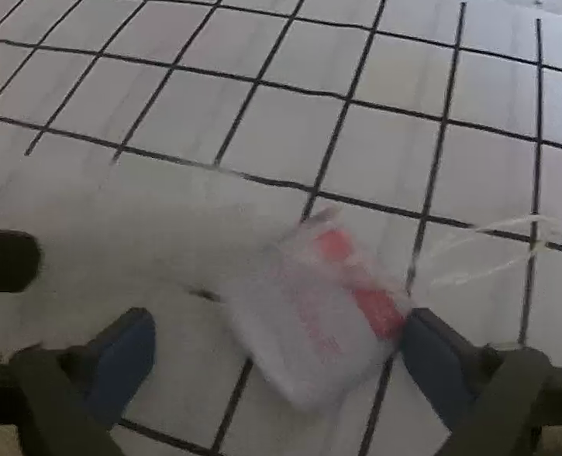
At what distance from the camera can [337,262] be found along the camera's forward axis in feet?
0.57

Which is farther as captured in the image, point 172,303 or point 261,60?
point 261,60

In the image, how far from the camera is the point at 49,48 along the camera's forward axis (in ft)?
0.84

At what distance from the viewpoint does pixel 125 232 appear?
195 millimetres

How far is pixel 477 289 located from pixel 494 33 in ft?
0.45

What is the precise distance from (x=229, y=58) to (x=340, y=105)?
0.184 feet

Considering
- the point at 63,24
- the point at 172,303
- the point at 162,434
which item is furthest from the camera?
the point at 63,24

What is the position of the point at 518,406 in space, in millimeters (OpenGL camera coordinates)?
(33, -26, -74)

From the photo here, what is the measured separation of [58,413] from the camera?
7.3cm

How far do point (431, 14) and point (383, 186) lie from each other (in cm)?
11.0

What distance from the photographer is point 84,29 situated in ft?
0.86

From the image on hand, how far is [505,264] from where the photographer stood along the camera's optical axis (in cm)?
18.0

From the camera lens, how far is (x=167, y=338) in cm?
17.2

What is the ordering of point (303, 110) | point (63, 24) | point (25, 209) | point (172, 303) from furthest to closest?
point (63, 24) > point (303, 110) > point (25, 209) > point (172, 303)

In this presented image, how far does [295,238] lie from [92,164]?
8.6 centimetres

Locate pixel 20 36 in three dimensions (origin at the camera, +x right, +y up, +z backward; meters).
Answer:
(-0.135, 0.097, -0.265)

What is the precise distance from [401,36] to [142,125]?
12.2cm

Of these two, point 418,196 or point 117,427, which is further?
point 418,196

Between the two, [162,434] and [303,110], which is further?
[303,110]

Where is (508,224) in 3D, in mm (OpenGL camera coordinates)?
(78, 1, -189)

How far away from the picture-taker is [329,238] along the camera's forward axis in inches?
7.21

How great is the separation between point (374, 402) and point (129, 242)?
9.5 cm

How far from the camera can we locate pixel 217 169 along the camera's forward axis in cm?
20.8
